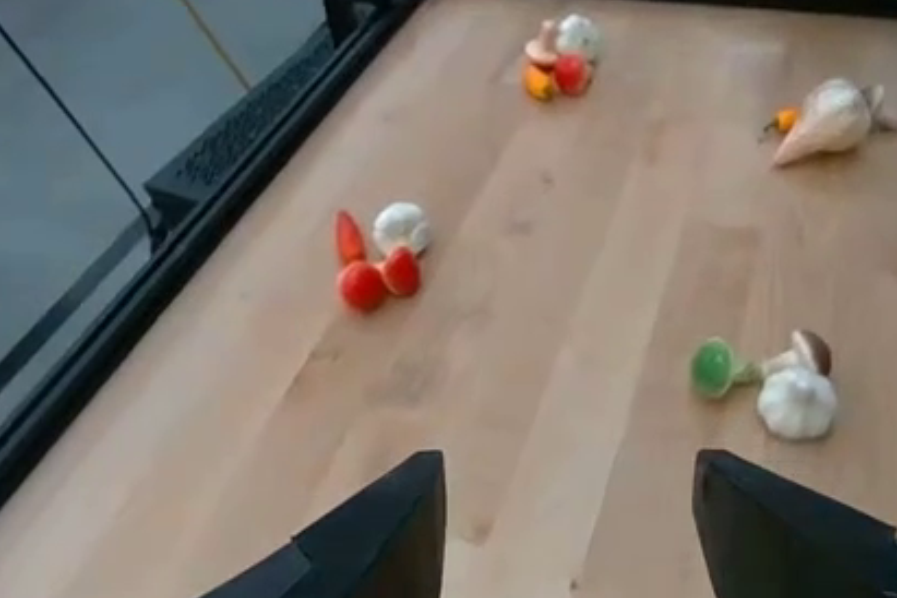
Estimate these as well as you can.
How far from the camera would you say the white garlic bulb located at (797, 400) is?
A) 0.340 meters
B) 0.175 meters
A
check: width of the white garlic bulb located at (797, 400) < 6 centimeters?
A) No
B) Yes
B
